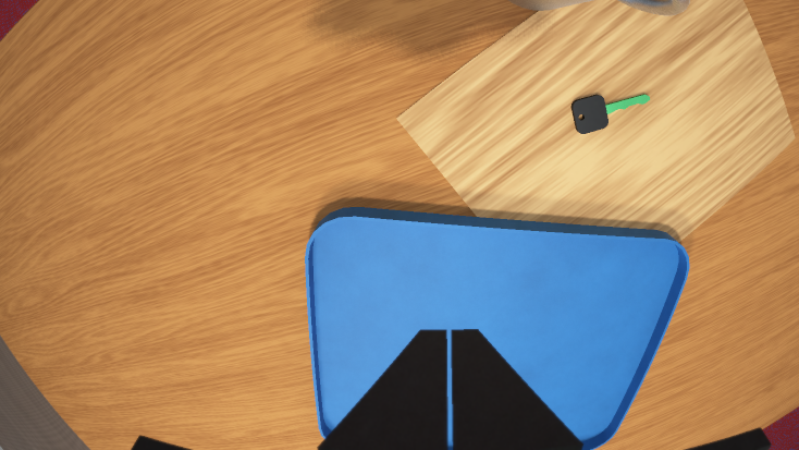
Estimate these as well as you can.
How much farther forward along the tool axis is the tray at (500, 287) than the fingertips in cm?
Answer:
Roughly 16.6 cm
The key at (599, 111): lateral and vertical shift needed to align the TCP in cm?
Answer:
Right 9.7 cm, up 3.1 cm
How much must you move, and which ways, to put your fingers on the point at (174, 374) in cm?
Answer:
Left 25.7 cm, down 20.3 cm, forward 15.5 cm
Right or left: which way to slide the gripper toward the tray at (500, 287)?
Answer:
Right
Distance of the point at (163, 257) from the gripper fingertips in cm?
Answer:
Roughly 28.2 cm
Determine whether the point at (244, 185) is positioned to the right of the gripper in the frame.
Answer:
No
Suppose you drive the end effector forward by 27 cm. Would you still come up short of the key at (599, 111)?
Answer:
No
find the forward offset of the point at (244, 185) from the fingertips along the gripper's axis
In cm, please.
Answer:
Roughly 16.4 cm
